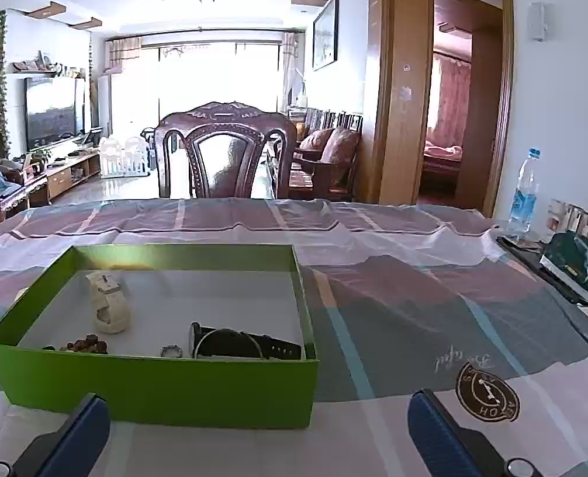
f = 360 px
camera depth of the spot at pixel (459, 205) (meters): 3.2
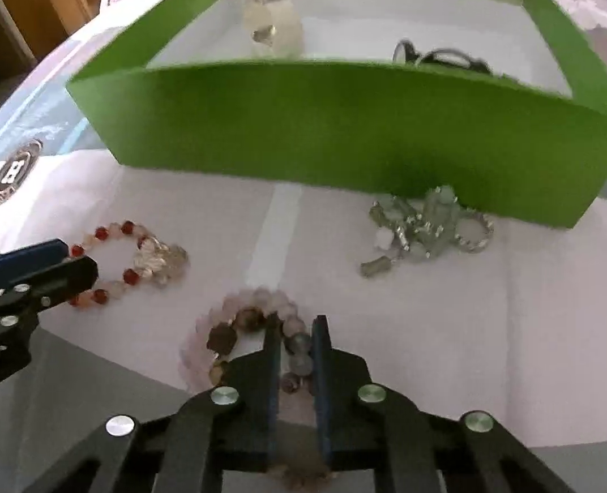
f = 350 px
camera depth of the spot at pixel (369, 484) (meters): 0.1
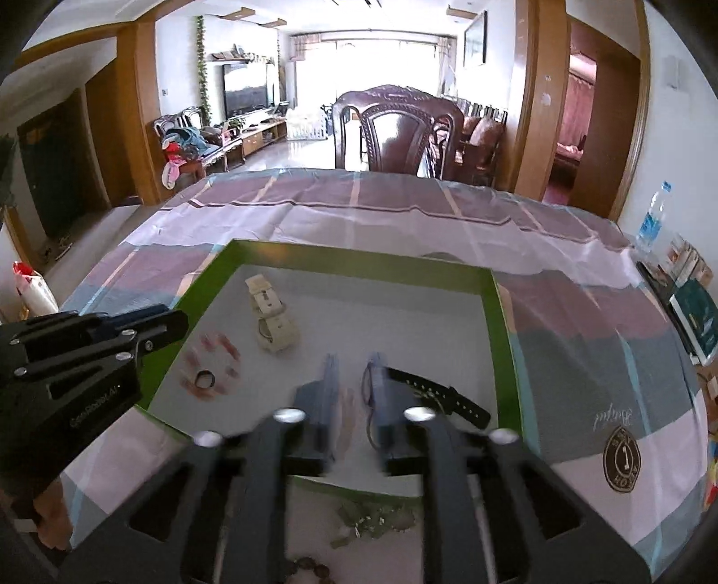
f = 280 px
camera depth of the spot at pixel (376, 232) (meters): 0.4
